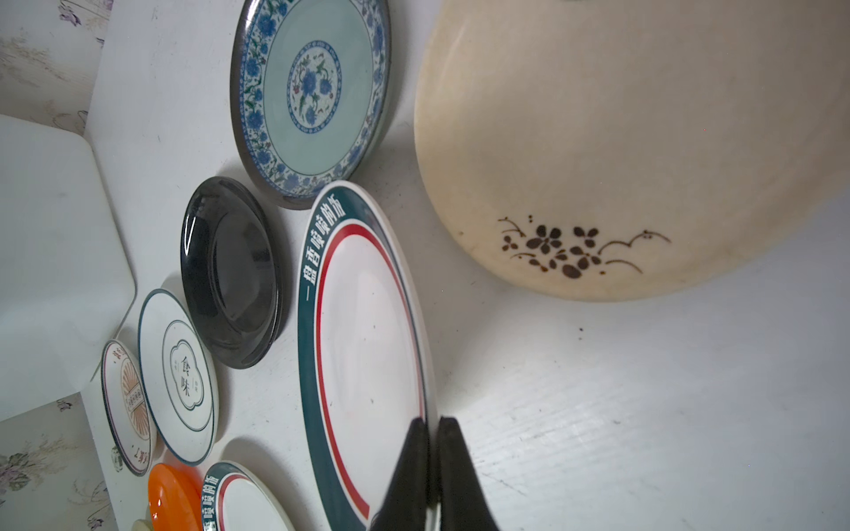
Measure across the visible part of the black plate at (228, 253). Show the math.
Actual span ≈ 15.5 cm
Edges: (222, 177), (240, 368)
Span in the image = √((240 − 222)² + (368 − 177)²) = 192 px
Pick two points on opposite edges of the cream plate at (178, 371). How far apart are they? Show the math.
Actual span ≈ 17.7 cm
Edges: (161, 289), (196, 464)
Span in the image = √((196 − 161)² + (464 − 289)²) = 178 px
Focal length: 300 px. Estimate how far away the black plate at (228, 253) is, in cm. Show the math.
Depth = focal length × actual span ÷ span in the image = 300 × 15.5 ÷ 192 = 24.2 cm
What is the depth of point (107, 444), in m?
0.537
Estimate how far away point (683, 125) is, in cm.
11.0
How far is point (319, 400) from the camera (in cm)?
20.1
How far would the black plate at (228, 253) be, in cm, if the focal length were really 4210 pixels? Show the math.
Depth = focal length × actual span ÷ span in the image = 4210 × 15.5 ÷ 192 = 339.9 cm
